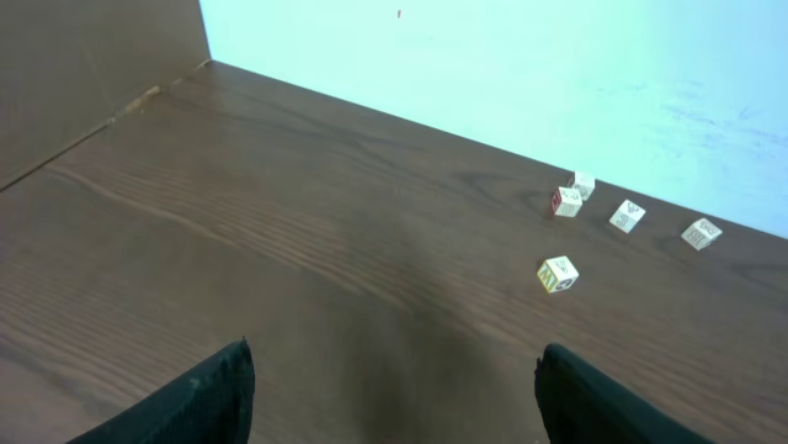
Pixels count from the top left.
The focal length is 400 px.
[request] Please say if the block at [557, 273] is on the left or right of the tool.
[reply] Easy: right.
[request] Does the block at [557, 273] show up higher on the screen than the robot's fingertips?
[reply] Yes.
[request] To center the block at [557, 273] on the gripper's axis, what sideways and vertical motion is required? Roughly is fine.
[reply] It's 0.19 meters to the right and 0.19 meters down.
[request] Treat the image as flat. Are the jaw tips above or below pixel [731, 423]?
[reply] In the image, the jaw tips are above pixel [731, 423].
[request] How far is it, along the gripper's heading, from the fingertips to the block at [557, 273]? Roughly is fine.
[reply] About 0.33 meters along the axis.
